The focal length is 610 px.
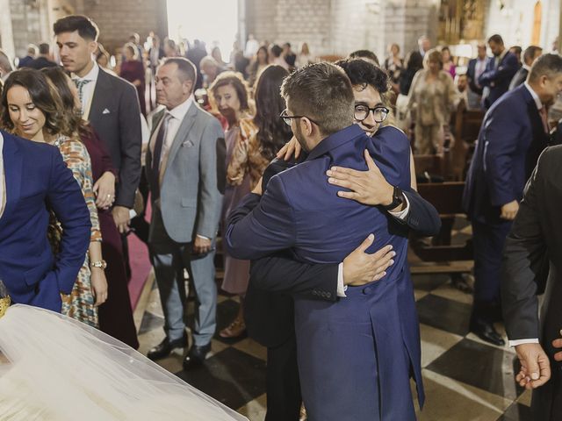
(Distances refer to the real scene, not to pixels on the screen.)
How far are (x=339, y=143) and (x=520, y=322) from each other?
731 millimetres

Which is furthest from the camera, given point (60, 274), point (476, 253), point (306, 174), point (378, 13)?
point (378, 13)

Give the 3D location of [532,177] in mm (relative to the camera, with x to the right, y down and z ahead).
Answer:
(702, -92, 1689)

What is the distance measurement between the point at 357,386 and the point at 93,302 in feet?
4.31

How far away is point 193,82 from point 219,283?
1.48 m

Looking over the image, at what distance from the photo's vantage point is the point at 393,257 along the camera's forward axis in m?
1.80

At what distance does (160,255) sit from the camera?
324 cm

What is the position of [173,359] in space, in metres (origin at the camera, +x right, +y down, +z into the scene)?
(-0.58, 0.80, 3.27)

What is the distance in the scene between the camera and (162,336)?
3.56 meters

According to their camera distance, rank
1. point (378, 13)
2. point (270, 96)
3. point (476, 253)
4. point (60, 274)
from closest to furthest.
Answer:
point (60, 274) → point (270, 96) → point (476, 253) → point (378, 13)

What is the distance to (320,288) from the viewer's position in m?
1.64

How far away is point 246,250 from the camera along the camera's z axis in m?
1.68

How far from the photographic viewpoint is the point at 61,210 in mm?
2072

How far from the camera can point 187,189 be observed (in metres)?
3.07

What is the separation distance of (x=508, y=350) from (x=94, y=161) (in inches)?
93.5

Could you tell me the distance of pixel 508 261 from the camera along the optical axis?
1760 millimetres

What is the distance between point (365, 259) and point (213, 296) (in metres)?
1.76

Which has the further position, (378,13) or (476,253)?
(378,13)

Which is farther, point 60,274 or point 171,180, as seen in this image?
point 171,180

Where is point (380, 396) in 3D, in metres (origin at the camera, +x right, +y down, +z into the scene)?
(0.28, 0.53, 1.71)

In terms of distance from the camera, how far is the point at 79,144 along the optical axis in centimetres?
253

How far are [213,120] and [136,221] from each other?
1.51 m

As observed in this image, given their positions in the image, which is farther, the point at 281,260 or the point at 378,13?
the point at 378,13
